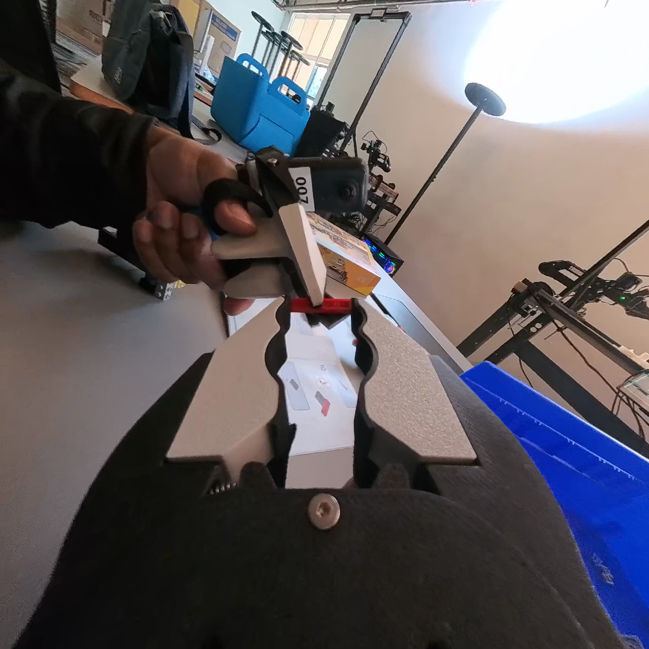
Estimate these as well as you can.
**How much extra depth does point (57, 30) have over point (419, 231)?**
113 centimeters

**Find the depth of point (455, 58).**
286 centimeters

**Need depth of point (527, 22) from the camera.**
237 centimeters

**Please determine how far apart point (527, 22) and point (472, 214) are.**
162 centimeters

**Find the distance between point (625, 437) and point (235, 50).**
728 centimeters

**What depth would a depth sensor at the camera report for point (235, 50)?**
490 centimeters

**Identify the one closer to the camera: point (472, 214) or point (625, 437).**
point (625, 437)

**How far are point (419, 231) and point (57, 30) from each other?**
637 centimeters

